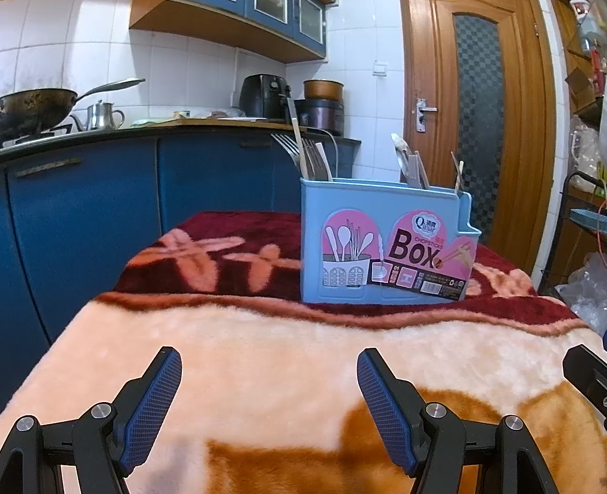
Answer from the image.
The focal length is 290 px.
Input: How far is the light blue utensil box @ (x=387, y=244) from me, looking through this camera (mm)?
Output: The light blue utensil box @ (x=387, y=244) sits about 250mm away.
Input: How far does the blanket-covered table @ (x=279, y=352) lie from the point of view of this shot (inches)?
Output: Roughly 7.5in.
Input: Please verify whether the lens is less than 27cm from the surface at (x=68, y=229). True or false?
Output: False
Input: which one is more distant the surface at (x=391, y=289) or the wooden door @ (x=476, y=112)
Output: The wooden door @ (x=476, y=112), I'd say.
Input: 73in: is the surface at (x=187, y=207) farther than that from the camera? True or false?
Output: False
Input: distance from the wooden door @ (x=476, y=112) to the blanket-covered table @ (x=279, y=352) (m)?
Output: Somewhere around 1.528m.
